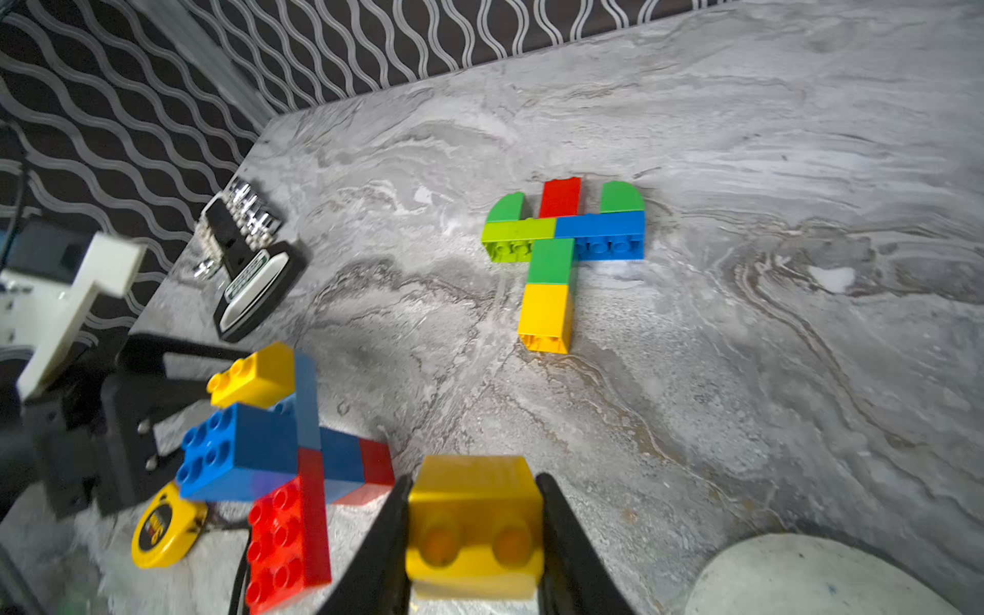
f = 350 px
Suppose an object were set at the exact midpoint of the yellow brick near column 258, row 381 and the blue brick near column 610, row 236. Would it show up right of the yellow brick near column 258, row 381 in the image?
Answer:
Yes.
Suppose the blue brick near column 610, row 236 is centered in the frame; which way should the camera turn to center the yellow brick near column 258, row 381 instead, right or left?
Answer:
Left.
